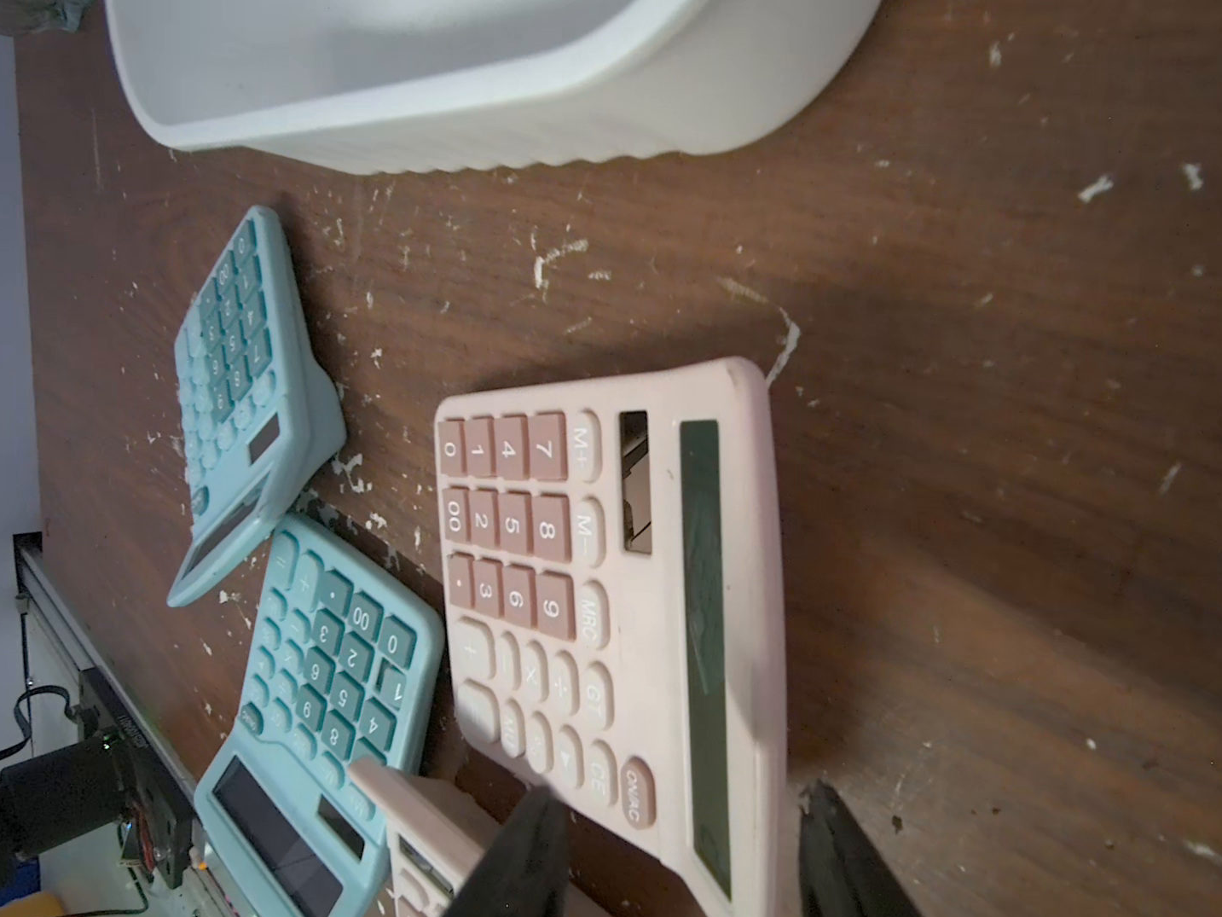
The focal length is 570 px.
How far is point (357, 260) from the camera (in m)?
0.236
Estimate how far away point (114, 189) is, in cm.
36.4
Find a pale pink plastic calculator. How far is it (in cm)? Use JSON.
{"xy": [605, 484], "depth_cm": 14.8}
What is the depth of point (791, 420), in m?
0.146
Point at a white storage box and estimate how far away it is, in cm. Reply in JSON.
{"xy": [390, 101], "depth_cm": 11.3}
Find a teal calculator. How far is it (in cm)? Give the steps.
Location: (264, 428)
Edges: (255, 545), (265, 207)
Span in pixels = √((265 - 255)² + (545 - 207)²) = 338 px
Physical span ≈ 13.8 cm
Depth = focal length × physical span / span in pixels = 570 × 13.8 / 338 = 23.3 cm
